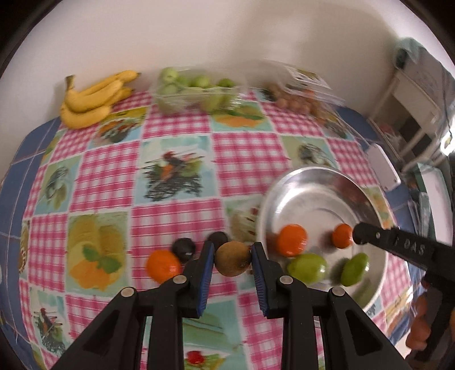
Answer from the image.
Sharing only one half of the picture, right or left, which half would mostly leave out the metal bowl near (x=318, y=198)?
Left
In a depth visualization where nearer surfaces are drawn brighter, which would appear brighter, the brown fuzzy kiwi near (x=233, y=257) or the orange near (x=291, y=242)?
The brown fuzzy kiwi
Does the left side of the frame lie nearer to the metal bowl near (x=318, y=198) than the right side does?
No
